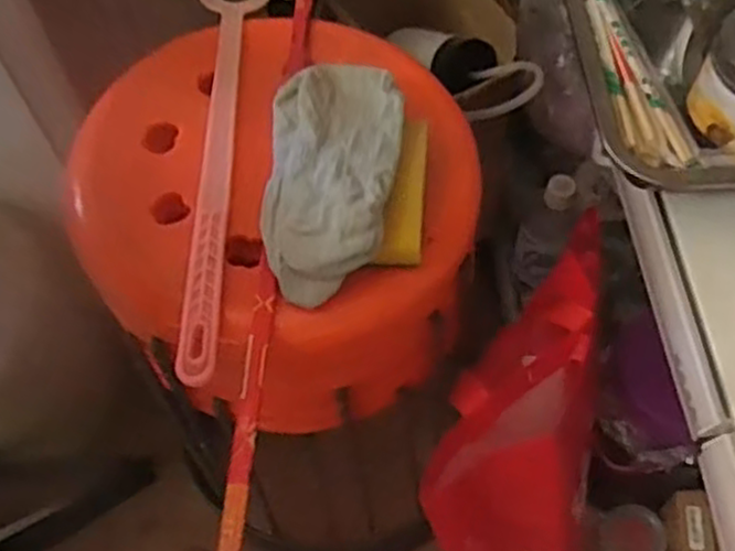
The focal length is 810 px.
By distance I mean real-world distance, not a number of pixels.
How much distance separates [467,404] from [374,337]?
0.325 feet

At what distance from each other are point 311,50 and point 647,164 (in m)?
0.262

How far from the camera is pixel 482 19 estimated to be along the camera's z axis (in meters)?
0.788

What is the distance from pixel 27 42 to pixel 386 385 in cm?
38.3

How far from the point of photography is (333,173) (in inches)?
19.59

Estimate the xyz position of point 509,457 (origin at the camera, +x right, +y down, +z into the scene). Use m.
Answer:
(0.102, 0.132, 0.569)

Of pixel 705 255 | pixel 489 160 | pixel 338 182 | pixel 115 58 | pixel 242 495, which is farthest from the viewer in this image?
pixel 489 160

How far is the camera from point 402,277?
0.513 m

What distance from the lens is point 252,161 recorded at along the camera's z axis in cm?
57.0

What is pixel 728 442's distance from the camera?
47.4 centimetres

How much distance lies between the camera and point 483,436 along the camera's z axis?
0.609 meters

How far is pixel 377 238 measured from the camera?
481 mm

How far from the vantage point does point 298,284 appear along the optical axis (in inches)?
19.90

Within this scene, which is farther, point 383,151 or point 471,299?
point 471,299

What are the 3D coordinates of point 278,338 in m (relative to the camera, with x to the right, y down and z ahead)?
(-0.053, 0.039, 0.496)

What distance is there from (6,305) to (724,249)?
0.649m

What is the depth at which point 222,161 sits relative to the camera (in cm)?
56.1

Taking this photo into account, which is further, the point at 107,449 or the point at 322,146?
the point at 107,449

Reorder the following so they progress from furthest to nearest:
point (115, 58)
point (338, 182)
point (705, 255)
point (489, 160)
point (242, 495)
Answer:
point (489, 160), point (115, 58), point (705, 255), point (338, 182), point (242, 495)

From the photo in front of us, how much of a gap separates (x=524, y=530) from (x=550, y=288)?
0.206 m

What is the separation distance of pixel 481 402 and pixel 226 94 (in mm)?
286

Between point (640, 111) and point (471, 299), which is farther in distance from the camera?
point (471, 299)

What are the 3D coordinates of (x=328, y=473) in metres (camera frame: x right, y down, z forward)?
(-0.036, 0.181, 0.734)
